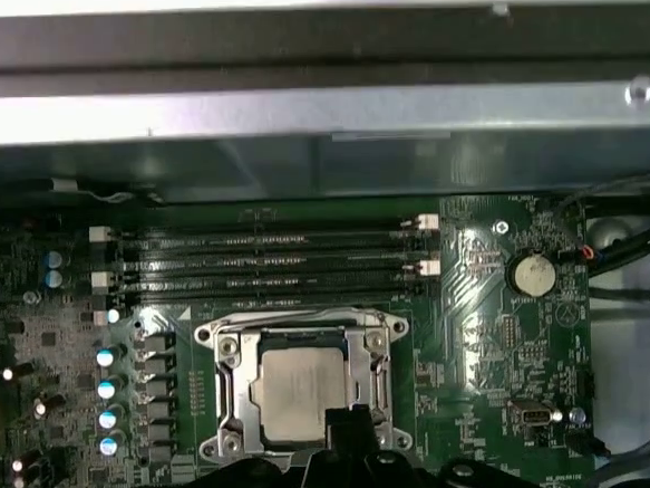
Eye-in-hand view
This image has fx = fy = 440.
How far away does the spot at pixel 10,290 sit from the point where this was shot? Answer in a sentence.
In camera coordinates, the spot at pixel 10,290 has a depth of 209mm.
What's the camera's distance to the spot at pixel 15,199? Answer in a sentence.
Relative to the camera, the spot at pixel 15,199 sits at a depth of 182mm.
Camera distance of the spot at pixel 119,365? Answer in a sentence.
From the lens, the spot at pixel 119,365 is about 209mm away.
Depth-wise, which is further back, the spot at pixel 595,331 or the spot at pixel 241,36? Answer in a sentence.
Between the spot at pixel 595,331 and the spot at pixel 241,36, the greater distance from the camera belongs to the spot at pixel 595,331.
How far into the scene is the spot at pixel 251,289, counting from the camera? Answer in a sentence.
Looking through the camera, the spot at pixel 251,289 is about 211mm away.
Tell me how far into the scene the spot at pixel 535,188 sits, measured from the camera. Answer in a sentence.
In camera coordinates, the spot at pixel 535,188 has a depth of 205mm.
